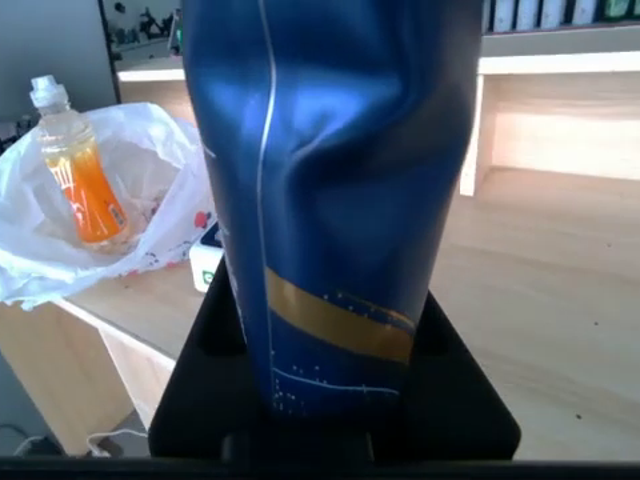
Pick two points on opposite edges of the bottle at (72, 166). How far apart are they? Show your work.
True span ≈ 6.2 cm
Edge pixels: (53, 174), (98, 156)
Span in pixels = √((98 − 53)² + (174 − 156)²) = 48 px
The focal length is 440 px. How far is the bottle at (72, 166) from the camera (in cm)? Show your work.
Depth = focal length × true span ÷ span in pixels = 440 × 6.2 ÷ 48 = 56.8 cm
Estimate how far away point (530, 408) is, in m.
0.310
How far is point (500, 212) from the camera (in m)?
0.521
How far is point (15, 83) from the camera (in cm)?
103.9
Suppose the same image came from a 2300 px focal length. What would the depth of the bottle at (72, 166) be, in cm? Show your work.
Depth = focal length × true span ÷ span in pixels = 2300 × 6.2 ÷ 48 = 297.1 cm
